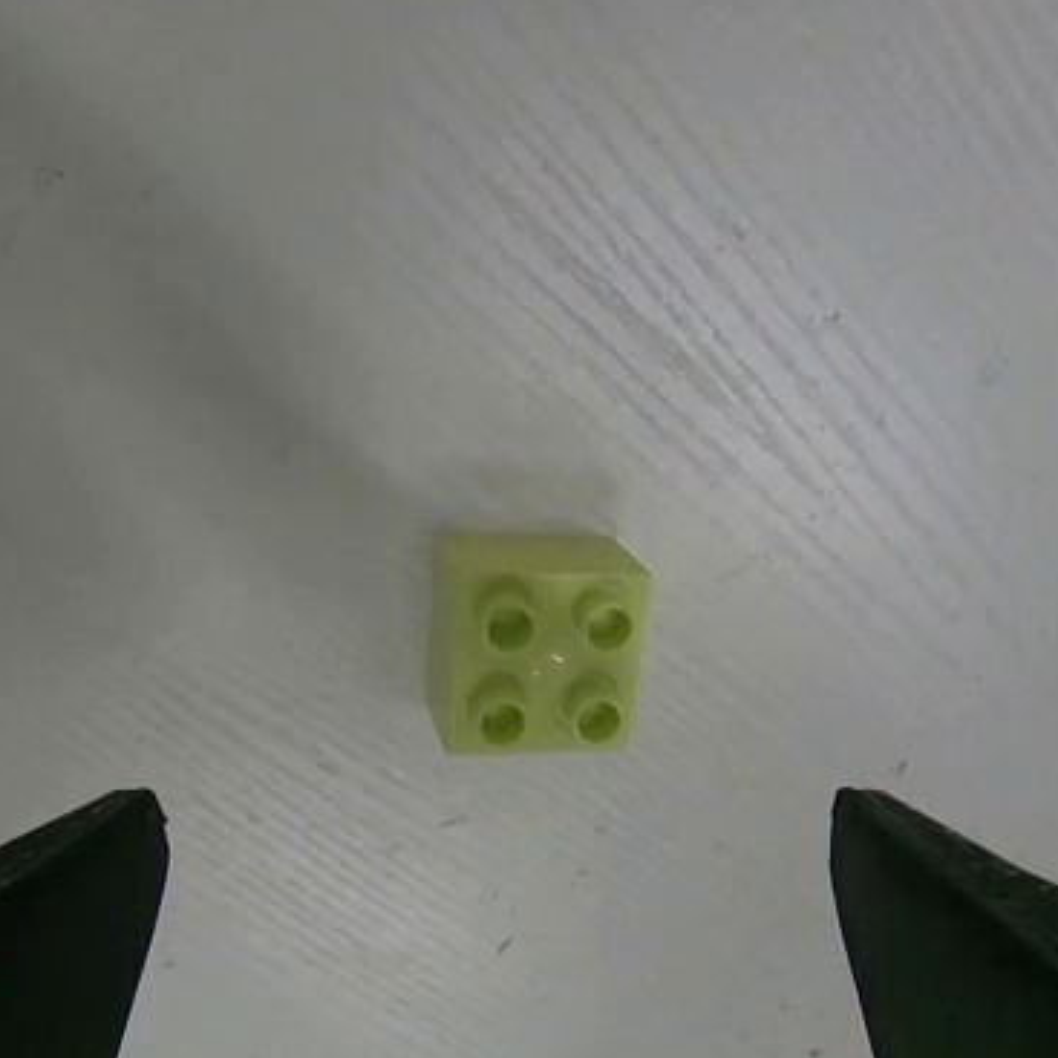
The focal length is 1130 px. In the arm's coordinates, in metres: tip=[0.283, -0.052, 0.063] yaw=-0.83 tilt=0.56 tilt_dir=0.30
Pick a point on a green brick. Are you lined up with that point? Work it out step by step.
Green brick: pixel (540, 615)
Spot straight below the gripper: (440, 714)
Offset right in the image: about 0.016 m
Offset up in the image: about 0.016 m
Image right, in the arm's axes = (cos(yaw), sin(yaw)) = (cos(-0.83), sin(-0.83)) = (0.675, -0.738)
Image up, in the arm's axes = (-sin(yaw), cos(yaw)) = (0.738, 0.675)
Move = offset right * image right + offset up * image up = 0.016 * (0.675, -0.738) + 0.016 * (0.738, 0.675) = (0.023, -0.001) m
Goal = tip + move = (0.283, -0.052) + (0.023, -0.001) = (0.306, -0.053) m
Distance to move = sqrt(0.023^2 + (-0.001)^2) = 0.023 m
Lined up (within 0.02 m)? 0.023 >= 0.02, so no
